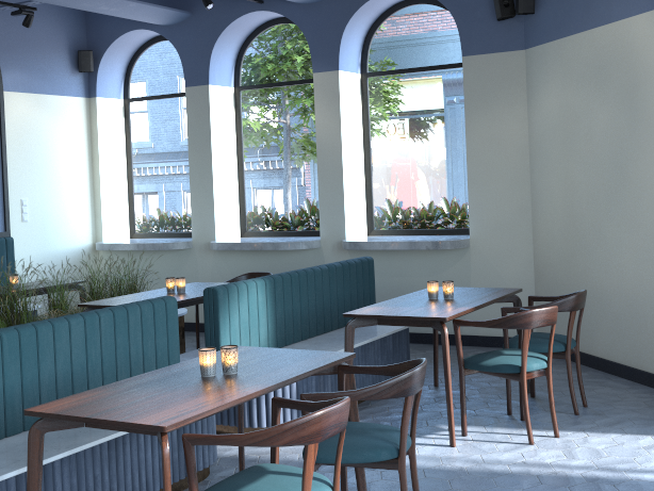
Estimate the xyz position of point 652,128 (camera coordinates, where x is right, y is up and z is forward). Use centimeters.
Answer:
(230, 83, 668)

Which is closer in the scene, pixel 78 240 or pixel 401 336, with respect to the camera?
pixel 401 336

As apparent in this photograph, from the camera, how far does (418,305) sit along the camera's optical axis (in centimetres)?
617

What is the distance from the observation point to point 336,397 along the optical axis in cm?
390

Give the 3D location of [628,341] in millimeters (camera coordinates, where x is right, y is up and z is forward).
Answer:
(2259, -713, 7157)

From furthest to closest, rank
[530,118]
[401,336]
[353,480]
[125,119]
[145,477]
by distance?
[125,119]
[530,118]
[401,336]
[353,480]
[145,477]

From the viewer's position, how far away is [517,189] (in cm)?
851

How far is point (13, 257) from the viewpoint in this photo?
983 centimetres

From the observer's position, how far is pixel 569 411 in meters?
6.31

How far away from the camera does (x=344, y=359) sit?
4460mm

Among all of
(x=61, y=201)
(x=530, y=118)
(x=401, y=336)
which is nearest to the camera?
(x=401, y=336)

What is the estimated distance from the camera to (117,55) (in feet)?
35.9

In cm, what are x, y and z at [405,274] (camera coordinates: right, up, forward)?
(75, -27, 912)

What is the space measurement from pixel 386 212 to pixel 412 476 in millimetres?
5657

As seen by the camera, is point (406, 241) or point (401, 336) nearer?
point (401, 336)

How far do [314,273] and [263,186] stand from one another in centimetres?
361

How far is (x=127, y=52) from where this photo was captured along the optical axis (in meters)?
11.0

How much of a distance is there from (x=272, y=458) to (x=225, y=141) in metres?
6.83

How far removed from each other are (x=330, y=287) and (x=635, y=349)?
7.55 feet

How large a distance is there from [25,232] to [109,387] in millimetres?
6534

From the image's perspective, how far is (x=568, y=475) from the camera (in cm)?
500

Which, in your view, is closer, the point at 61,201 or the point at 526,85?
the point at 526,85

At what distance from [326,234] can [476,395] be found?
309 centimetres
